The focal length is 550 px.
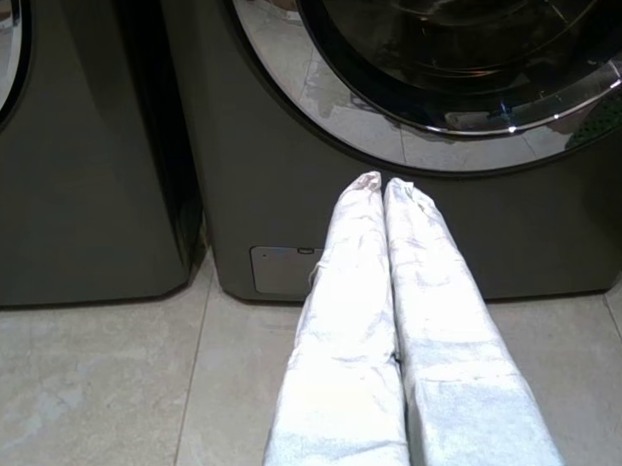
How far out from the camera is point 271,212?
2.492ft

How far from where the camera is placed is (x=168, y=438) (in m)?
0.78

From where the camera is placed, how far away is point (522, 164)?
0.68 meters

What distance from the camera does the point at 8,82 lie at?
0.61m

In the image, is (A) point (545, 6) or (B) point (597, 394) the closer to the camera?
(A) point (545, 6)

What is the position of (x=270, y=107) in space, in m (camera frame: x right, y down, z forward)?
(-0.046, -0.142, 0.634)

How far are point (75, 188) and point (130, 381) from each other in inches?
11.66

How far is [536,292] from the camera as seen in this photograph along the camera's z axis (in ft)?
2.94

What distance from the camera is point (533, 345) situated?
0.86 metres

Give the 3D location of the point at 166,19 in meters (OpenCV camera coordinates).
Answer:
(-0.149, -0.220, 0.583)

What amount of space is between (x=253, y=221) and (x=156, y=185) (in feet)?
0.46

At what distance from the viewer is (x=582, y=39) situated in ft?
1.92

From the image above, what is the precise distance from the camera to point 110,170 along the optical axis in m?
0.72

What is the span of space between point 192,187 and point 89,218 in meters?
0.18

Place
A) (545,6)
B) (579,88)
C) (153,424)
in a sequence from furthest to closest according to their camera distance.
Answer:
(153,424)
(579,88)
(545,6)

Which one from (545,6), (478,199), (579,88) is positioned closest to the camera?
(545,6)

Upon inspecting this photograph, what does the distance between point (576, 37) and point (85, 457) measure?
79.3cm

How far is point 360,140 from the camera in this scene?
65.3 centimetres

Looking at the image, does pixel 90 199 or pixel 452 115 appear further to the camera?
pixel 90 199

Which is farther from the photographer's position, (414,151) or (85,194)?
(85,194)

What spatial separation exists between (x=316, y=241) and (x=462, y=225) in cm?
20.5

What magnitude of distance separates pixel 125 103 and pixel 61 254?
0.929 ft

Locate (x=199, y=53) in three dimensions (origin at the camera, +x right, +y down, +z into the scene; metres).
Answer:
(-0.117, -0.190, 0.597)
